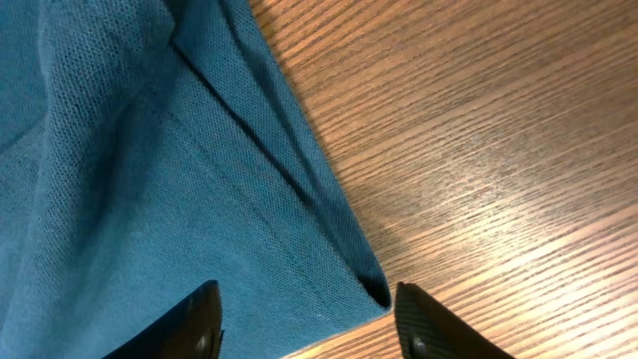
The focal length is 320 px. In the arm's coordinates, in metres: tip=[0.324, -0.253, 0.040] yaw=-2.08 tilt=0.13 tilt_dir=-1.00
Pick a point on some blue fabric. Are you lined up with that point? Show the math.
Blue fabric: at (171, 192)
Spot straight below the gripper: (309, 223)
Gap right in the image ~ -0.058 m
Gap up in the image ~ 0.014 m
Image right, in the arm's axes = (cos(yaw), sin(yaw)) = (cos(-2.08), sin(-2.08)) = (-0.487, -0.873)
Image up, in the arm's axes = (-sin(yaw), cos(yaw)) = (0.873, -0.487)
Move = gap right * image right + gap up * image up = -0.058 * (-0.487, -0.873) + 0.014 * (0.873, -0.487) = (0.040, 0.044) m
Target = tip + move = (0.324, -0.253) + (0.040, 0.044) = (0.364, -0.209) m
Length of the move = sqrt(0.040**2 + 0.044**2) = 0.059 m
Lined up (within 0.02 m)? 0.059 >= 0.02, so no
